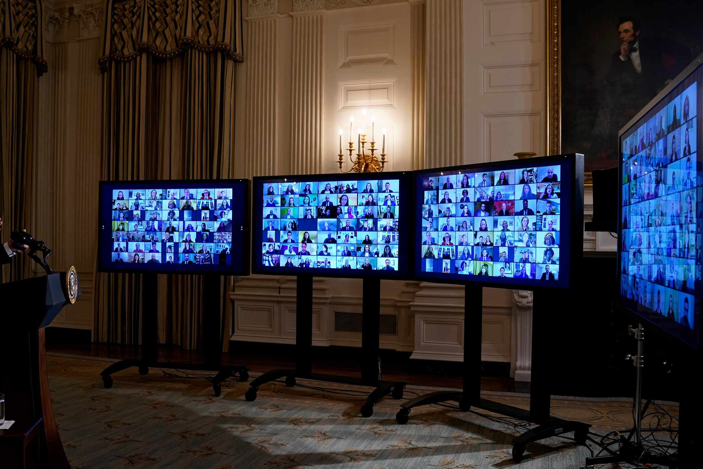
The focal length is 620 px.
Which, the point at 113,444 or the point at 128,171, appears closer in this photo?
the point at 113,444

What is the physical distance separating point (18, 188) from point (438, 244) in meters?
4.94

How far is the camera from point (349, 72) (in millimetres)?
6174

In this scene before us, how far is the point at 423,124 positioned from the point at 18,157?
438 cm

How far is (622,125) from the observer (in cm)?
535

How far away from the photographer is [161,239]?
4.87 m

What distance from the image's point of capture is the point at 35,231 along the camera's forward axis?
6.91 metres

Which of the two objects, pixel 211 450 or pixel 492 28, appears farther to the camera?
pixel 492 28

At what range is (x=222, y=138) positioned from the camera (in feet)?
21.1

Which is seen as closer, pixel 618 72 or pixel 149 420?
pixel 149 420

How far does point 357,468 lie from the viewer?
3101 mm

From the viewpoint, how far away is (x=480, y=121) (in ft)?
18.4

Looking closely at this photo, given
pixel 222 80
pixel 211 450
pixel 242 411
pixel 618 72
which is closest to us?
pixel 211 450

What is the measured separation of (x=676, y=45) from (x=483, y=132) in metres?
1.65

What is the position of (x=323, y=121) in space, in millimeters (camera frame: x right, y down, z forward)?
(-282, -1133, 6195)

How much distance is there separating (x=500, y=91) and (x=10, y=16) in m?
5.10

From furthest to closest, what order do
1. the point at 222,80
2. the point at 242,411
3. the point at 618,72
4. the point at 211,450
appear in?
1. the point at 222,80
2. the point at 618,72
3. the point at 242,411
4. the point at 211,450

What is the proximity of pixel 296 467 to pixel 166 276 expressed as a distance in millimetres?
3999

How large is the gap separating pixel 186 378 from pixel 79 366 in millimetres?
1179

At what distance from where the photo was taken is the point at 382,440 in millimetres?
3566

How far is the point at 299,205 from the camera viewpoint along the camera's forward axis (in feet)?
15.0

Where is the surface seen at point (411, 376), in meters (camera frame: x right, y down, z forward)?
(0.51, 1.23, 5.38)

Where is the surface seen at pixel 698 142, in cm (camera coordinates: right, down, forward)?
(87, -23, 161)
